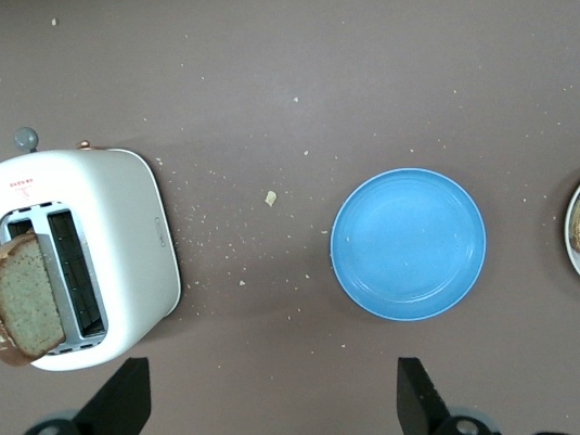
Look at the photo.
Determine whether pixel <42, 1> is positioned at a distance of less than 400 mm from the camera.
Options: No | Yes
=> No
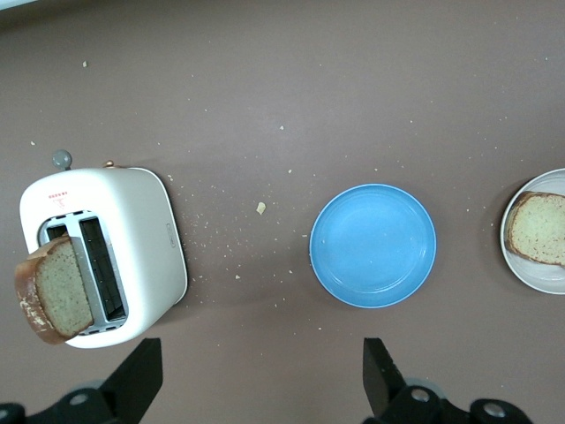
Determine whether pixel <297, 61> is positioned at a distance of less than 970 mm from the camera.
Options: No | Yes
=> Yes
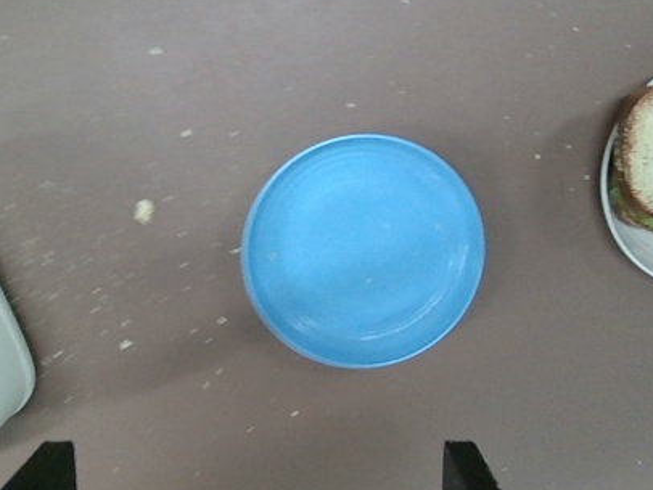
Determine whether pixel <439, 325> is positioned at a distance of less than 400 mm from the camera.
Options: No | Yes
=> No
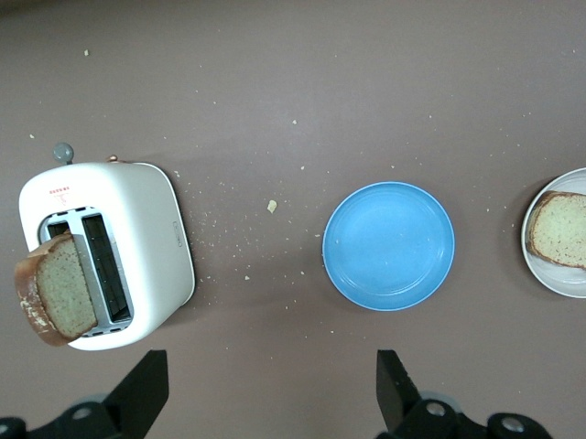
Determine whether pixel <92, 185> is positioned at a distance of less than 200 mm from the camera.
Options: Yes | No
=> No
